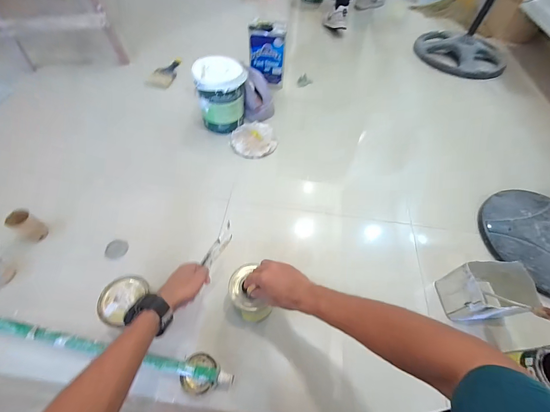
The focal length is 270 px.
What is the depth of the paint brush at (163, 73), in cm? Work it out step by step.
Opposite edges: (179, 58), (154, 86)
Actual size across the view ≈ 17.9 cm
Size in pixels = √((179 - 154)² + (86 - 58)²) = 38 px
Depth = focal length × actual size / size in pixels = 270 × 17.9 / 38 = 127.2 cm
